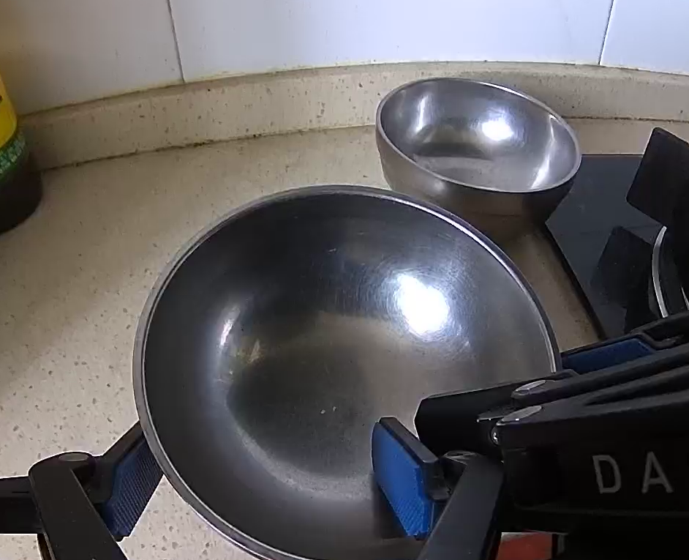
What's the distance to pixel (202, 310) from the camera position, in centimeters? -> About 15.6 centimeters.
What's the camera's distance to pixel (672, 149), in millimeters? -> About 270 millimeters.
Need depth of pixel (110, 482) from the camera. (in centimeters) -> About 9.9 centimeters.
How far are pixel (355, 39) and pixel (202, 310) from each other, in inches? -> About 10.5 inches.
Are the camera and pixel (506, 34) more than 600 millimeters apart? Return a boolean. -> False
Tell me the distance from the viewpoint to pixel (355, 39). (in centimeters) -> About 35.0 centimeters.
